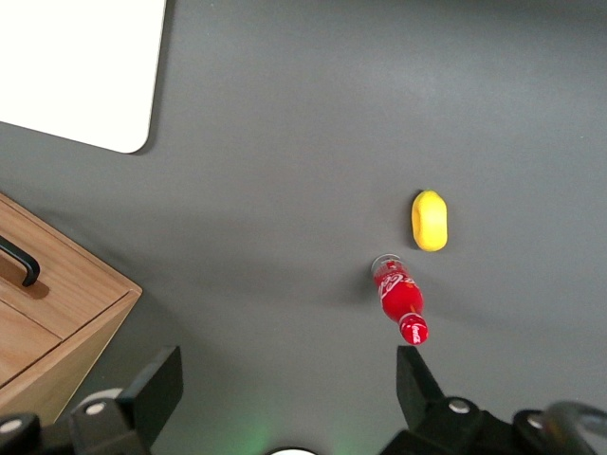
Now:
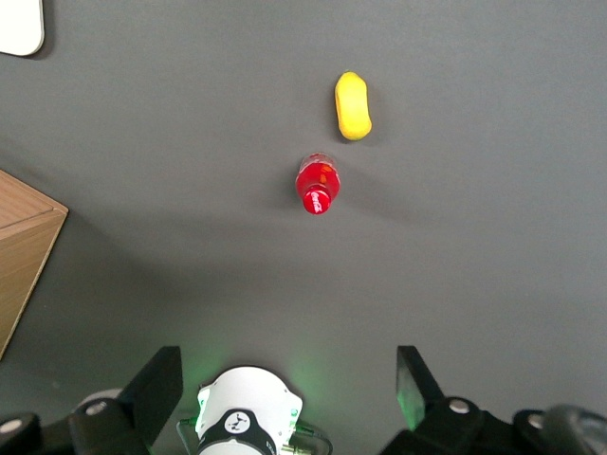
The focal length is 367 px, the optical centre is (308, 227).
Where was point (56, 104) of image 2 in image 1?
[147, 195]
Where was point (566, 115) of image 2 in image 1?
out of view
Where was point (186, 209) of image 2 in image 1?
[256, 298]
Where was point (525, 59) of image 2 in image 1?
[590, 186]
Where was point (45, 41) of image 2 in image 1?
[148, 140]
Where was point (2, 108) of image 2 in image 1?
[96, 195]
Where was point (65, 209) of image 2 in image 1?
[140, 289]
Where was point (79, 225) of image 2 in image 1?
[149, 303]
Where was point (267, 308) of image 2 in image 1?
[323, 394]
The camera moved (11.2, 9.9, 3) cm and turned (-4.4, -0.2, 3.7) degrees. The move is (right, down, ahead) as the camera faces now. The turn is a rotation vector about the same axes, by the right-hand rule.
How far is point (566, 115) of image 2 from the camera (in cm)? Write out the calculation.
Match in image 1: out of view, so can't triangulate
Estimated depth ~ 50.0 cm
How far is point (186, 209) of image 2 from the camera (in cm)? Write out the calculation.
Match in image 1: (256, 298)
Lens distortion: small
Without the rotation = (256, 298) rotated by (4.4, 0.2, -3.7) degrees = (262, 272)
Shift in x = 262 - 186 = 76 px
Pixels from centre = 262 - 308 = -46 px
Depth = (focal length * move right - pixels from centre * move ahead) / shift = (367 * 11.2 - (-46) * 3) / 76 = (4110.4 - (-138)) / 76 = 4248.4 / 76 = 55.9 cm
